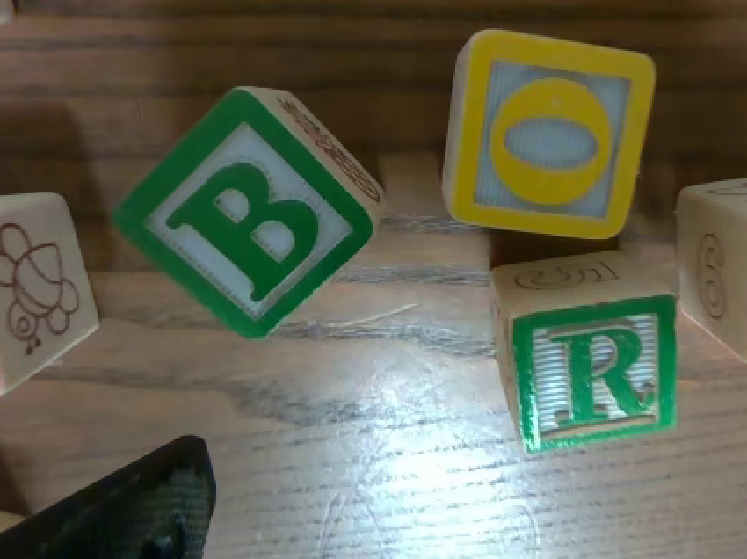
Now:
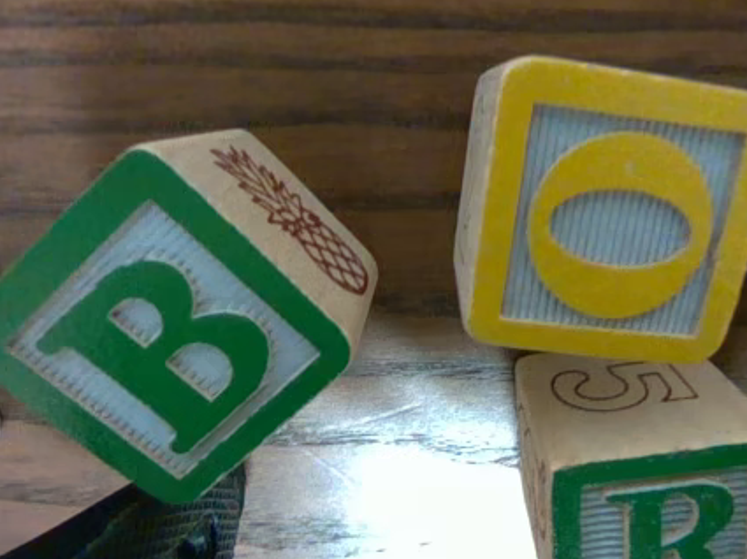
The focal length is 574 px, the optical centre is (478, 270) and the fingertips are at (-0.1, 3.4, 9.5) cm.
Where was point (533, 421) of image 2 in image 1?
[501, 299]
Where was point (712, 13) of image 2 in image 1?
[627, 7]
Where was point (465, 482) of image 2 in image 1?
[453, 368]
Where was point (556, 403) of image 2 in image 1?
[517, 288]
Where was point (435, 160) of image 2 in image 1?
[426, 116]
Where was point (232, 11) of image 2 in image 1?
[281, 7]
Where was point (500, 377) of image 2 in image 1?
[478, 282]
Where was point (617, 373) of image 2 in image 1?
[564, 270]
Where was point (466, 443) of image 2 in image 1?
[454, 337]
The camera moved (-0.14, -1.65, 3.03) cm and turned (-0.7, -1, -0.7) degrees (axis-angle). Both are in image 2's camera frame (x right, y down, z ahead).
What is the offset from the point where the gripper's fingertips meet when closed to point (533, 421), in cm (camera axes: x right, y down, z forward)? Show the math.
In image 1: (501, 299)
Lens distortion: small
With the camera's turn undone = (501, 299) rotated by (0.7, 1, 0.7) degrees = (511, 292)
Parallax in y = 292 − 421 = -129 px
Pixels from centre = 292 − 270 = 22 px
Depth = (focal length × move down − pixels from centre × move ahead) ÷ parallax = (574 × (-1.65) − 22 × 3.03) ÷ (-129) = (-947.1 − 66.66) ÷ (-129) = -1013.76 ÷ (-129) = 7.9 cm
Right of the camera = (x − centre x) × depth ÷ focal length = (533 − 478) × 7.9 ÷ 574 = 0.8 cm
Down from the camera = (y − centre y) × depth ÷ focal length = (421 − 270) × 7.9 ÷ 574 = 2.1 cm
Offset = (right, down, depth) − fingertips = (0.8, 2.1, 7.9) − (-0.1, 3.4, 9.5) = (0.9, -1.3, -1.6) cm
Between the fingers? no
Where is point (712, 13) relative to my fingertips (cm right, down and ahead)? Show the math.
In image 1: (627, 7)
Lens distortion: small
With the camera's turn undone = (627, 7) rotated by (0.7, 1, 0.7) degrees = (642, -1)
Parallax in x = 642 − 712 = -70 px
Pixels from centre = 642 − 478 = 164 px
Depth = (focal length × move right − pixels from centre × move ahead) ÷ parallax = (574 × (-0.14) − 164 × 3.03) ÷ (-70) = (-80.36 − 496.92) ÷ (-70) = -577.28 ÷ (-70) = 8.2 cm
Right of the camera = (x − centre x) × depth ÷ focal length = (712 − 478) × 8.2 ÷ 574 = 3.3 cm
Down from the camera = (y − centre y) × depth ÷ focal length = (13 − 270) × 8.2 ÷ 574 = -3.7 cm
Offset = (right, down, depth) − fingertips = (3.3, -3.7, 8.2) − (-0.1, 3.4, 9.5) = (3.4, -7.1, -1.3) cm
Between the fingers? no
